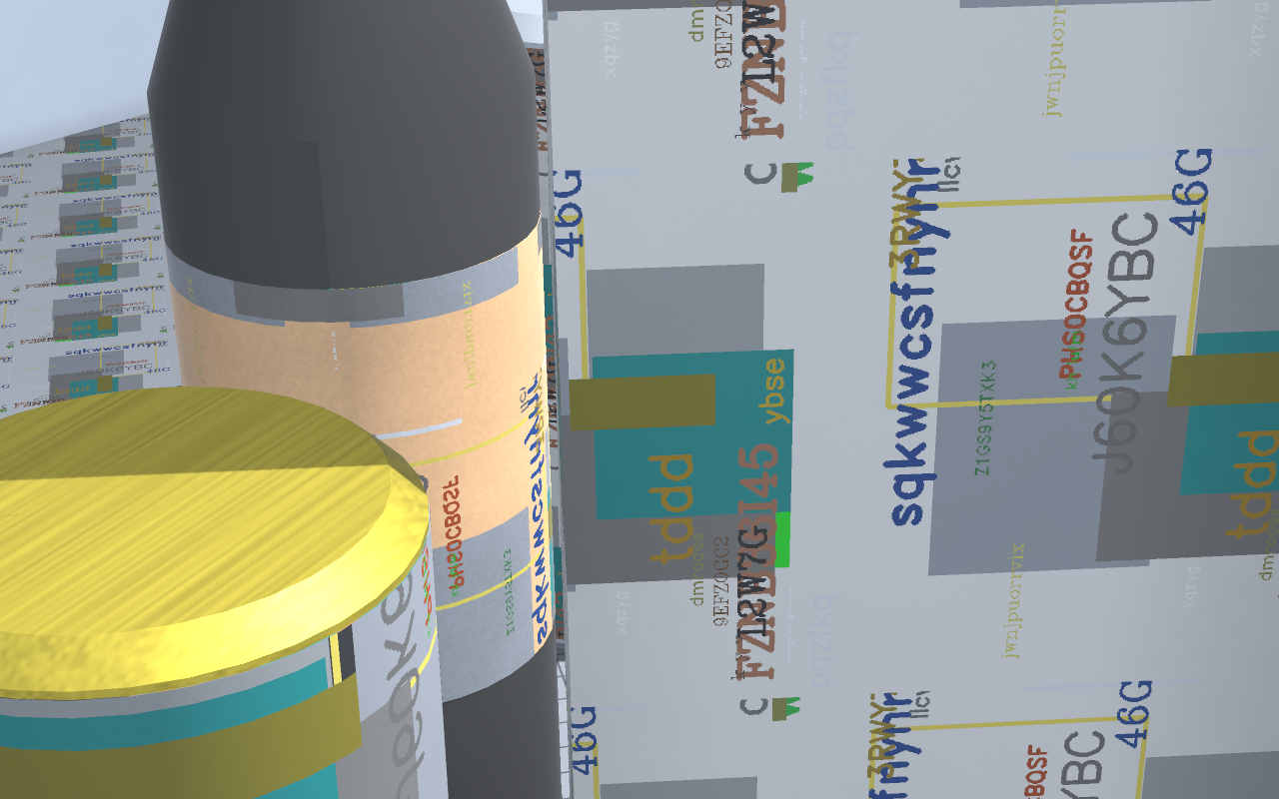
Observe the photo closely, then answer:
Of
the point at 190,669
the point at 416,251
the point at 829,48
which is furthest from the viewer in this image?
the point at 416,251

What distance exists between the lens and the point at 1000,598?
0.27 meters

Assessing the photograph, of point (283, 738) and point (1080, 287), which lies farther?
point (1080, 287)

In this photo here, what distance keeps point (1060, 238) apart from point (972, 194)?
13 mm

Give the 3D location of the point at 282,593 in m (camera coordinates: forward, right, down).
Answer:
(0.211, -0.037, 0.020)

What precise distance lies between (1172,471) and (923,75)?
2.50 inches

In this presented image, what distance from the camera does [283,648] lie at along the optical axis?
0.21m

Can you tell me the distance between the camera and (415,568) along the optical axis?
22.5cm

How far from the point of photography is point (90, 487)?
0.23 m

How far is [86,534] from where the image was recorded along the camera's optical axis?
8.74 inches

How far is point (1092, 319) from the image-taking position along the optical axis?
25.1 centimetres

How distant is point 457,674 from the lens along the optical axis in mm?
336

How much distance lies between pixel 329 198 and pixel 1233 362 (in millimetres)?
128

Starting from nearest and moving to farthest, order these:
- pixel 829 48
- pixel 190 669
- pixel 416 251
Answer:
1. pixel 190 669
2. pixel 829 48
3. pixel 416 251

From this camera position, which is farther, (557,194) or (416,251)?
(416,251)

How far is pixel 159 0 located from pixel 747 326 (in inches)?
130.56

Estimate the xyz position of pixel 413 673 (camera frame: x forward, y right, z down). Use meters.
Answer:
(0.228, -0.025, 0.031)

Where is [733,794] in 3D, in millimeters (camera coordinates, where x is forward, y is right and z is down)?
(279, 13, 54)

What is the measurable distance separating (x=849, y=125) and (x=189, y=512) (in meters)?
0.09

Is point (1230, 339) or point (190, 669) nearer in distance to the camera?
point (190, 669)

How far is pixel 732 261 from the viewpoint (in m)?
0.24

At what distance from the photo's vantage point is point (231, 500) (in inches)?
9.00

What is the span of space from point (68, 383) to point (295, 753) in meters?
2.36
